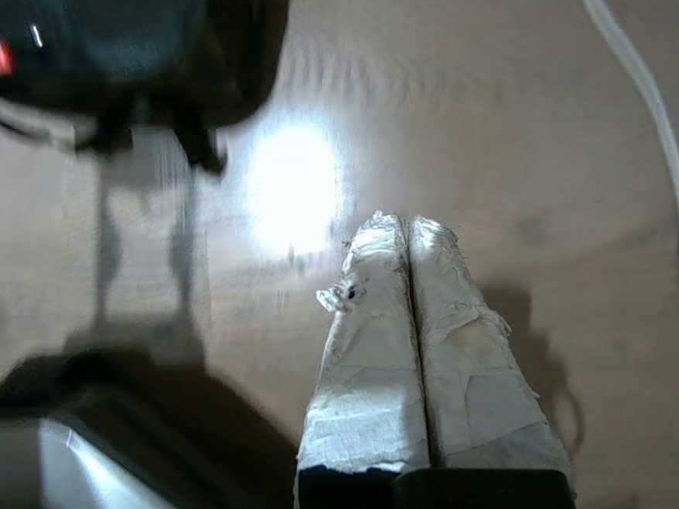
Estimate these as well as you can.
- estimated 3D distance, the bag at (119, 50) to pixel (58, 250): 10.9 inches
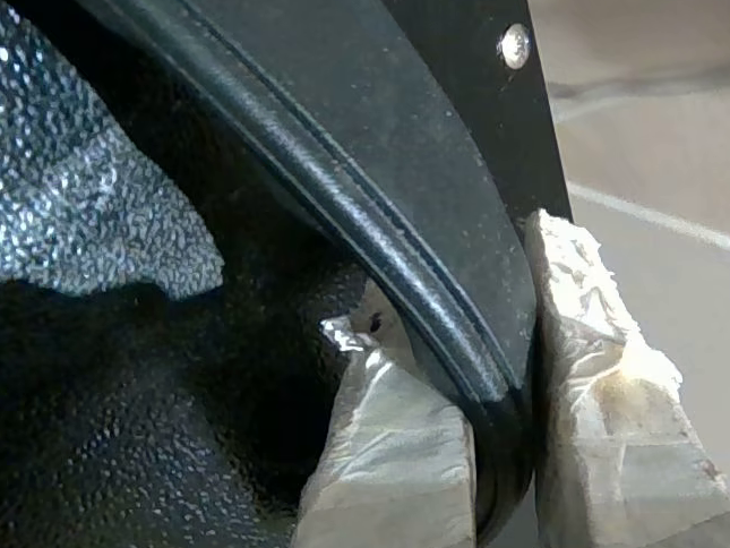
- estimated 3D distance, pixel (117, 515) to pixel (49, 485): 0.5 inches
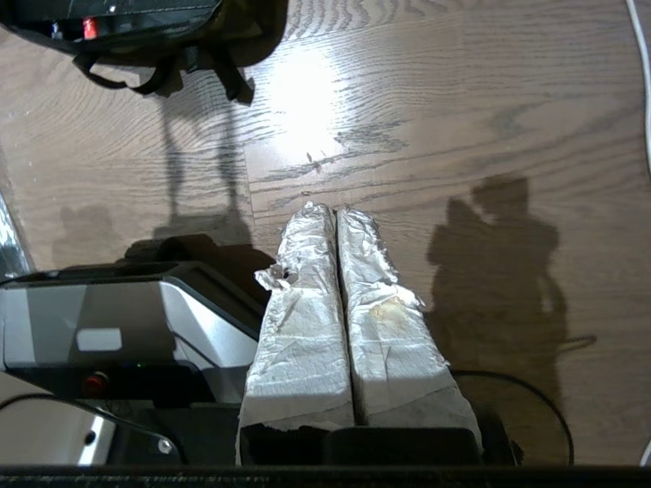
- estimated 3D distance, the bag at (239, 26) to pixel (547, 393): 27.8 inches
